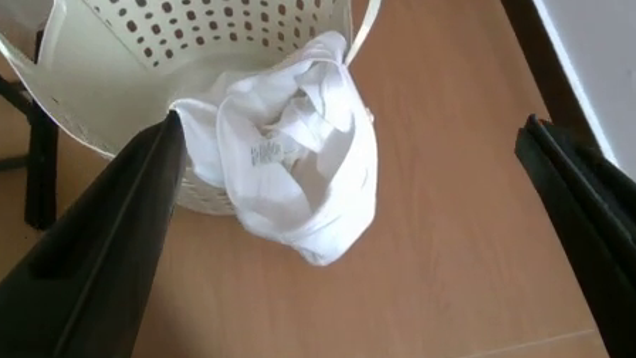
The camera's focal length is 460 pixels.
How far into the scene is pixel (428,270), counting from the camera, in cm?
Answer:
80.4
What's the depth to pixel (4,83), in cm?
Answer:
75.2
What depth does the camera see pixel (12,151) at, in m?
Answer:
0.858
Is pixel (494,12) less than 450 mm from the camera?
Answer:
no
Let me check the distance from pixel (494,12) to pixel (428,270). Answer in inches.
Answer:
24.9
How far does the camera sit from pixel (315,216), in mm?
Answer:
434
